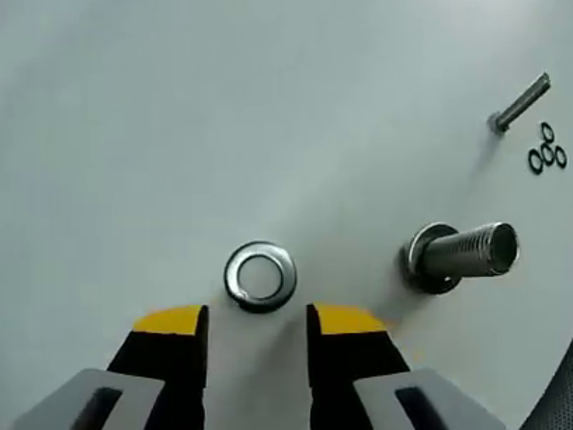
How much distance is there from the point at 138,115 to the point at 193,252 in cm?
9.5

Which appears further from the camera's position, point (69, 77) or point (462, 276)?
point (69, 77)

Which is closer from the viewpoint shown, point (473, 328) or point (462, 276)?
point (462, 276)

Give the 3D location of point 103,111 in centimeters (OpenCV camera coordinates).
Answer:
(-12.5, -6.8, 16.6)

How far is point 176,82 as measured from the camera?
6.67 inches

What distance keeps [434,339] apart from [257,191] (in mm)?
130

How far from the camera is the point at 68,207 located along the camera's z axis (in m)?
0.154

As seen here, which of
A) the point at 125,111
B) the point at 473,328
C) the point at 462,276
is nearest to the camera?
the point at 462,276

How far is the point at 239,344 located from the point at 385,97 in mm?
164

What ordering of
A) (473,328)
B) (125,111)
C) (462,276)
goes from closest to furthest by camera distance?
(462,276), (473,328), (125,111)

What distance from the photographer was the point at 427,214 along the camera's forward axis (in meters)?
0.154

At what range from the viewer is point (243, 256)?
0.149 metres

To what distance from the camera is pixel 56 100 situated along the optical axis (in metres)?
0.169

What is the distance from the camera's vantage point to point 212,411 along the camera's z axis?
134 millimetres

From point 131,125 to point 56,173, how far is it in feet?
0.218

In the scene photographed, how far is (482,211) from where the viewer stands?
0.154m

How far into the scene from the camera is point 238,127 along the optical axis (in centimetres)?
16.3

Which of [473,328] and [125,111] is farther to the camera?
[125,111]

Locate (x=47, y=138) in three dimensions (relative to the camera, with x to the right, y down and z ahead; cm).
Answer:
(-17.7, -5.1, 16.3)

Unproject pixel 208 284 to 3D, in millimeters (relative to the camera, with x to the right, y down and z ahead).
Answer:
(-39, 37, 147)

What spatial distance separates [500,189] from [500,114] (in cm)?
4.8

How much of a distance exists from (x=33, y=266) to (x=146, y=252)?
0.312 feet

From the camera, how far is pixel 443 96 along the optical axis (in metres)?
0.168
